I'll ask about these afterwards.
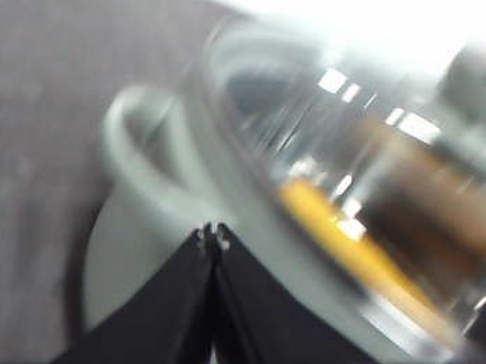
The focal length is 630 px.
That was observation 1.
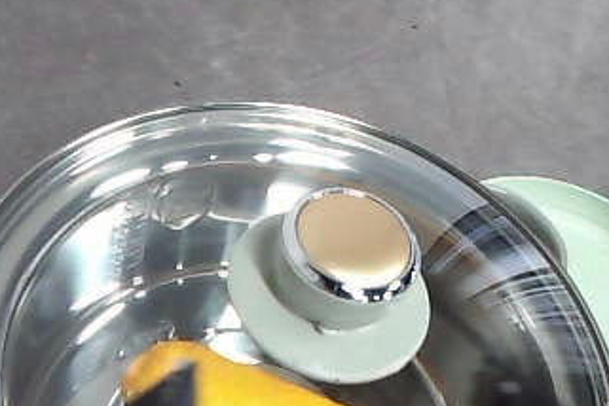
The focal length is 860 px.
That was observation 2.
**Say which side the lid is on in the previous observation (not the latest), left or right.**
right

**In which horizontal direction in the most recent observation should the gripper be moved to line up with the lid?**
left

